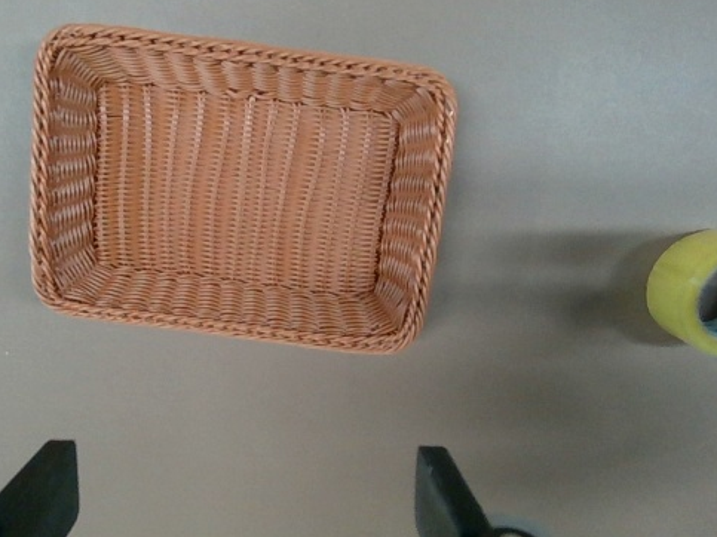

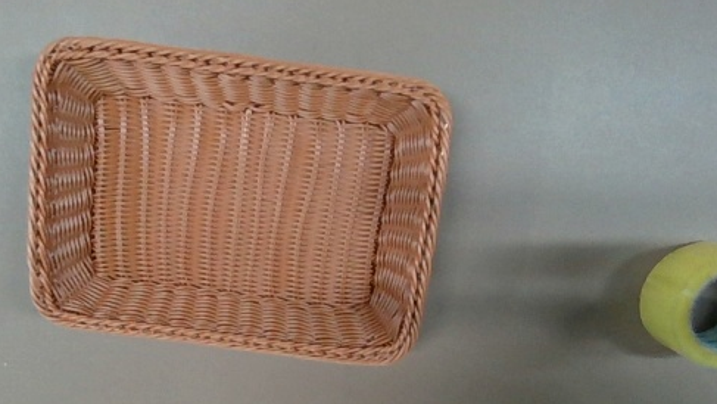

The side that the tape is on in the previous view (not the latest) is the right.
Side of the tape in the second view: right.
